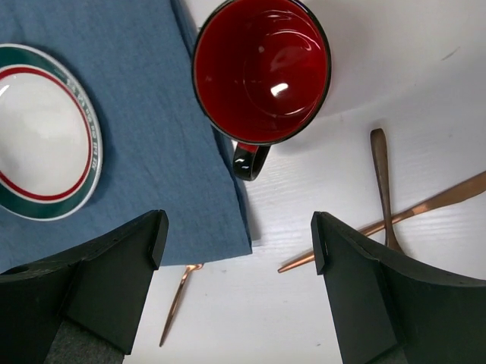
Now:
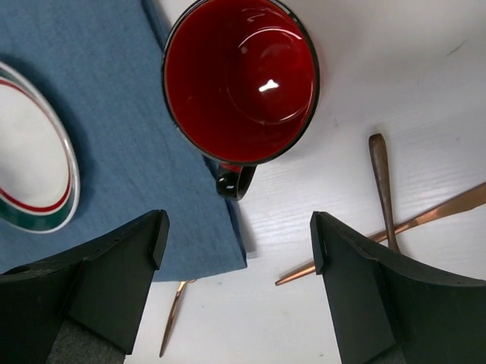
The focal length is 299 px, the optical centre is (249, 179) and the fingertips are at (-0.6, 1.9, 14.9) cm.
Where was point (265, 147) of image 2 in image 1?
[276, 132]
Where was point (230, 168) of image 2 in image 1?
[246, 149]
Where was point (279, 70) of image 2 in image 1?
[292, 70]
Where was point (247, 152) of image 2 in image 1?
[262, 135]
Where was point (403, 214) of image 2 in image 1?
[400, 205]
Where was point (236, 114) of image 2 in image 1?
[251, 106]
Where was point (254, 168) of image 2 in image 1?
[266, 151]
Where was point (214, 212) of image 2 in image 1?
[224, 199]
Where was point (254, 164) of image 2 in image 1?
[267, 144]
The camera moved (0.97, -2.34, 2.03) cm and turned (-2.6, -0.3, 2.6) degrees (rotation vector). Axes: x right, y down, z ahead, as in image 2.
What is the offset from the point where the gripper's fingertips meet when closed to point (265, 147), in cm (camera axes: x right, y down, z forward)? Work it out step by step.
Match in image 1: (276, 132)
Lens distortion: small
With the camera's turn undone = (276, 132) rotated by (2.6, 0.3, -2.6) degrees = (275, 117)
Disparity in y = 117 − 147 = -30 px
Pixels from centre = 117 − 179 = -62 px
Depth = (focal length × move down − pixels from centre × move ahead) / disparity = (299 × (-2.34) − (-62) × 2.03) / (-30) = (-699.66 − (-125.86)) / (-30) = -573.8 / (-30) = 19.1 cm
Right of the camera = (x − centre x) × depth / focal length = (265 − 249) × 19.1 / 299 = 1.0 cm
Down from the camera = (y − centre y) × depth / focal length = (147 − 179) × 19.1 / 299 = -2.0 cm
Offset = (right, down, depth) − fingertips = (1.0, -2.0, 19.1) − (-0.6, 1.9, 14.9) = (1.6, -3.9, 4.2) cm
Would the fingertips close on that exact spot? no
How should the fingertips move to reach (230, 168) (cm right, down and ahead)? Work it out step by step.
Match in image 1: (246, 149)
Lens distortion: small
With the camera's turn undone = (246, 149) rotated by (2.6, 0.3, -2.6) degrees = (246, 135)
Disparity in y = 135 − 168 = -33 px
Pixels from centre = 135 − 179 = -44 px
Depth = (focal length × move down − pixels from centre × move ahead) / disparity = (299 × (-2.34) − (-44) × 2.03) / (-33) = (-699.66 − (-89.32)) / (-33) = -610.34 / (-33) = 18.5 cm
Right of the camera = (x − centre x) × depth / focal length = (230 − 249) × 18.5 / 299 = -1.2 cm
Down from the camera = (y − centre y) × depth / focal length = (168 − 179) × 18.5 / 299 = -0.7 cm
Offset = (right, down, depth) − fingertips = (-1.2, -0.7, 18.5) − (-0.6, 1.9, 14.9) = (-0.6, -2.6, 3.6) cm
Would the fingertips close on that exact spot? no
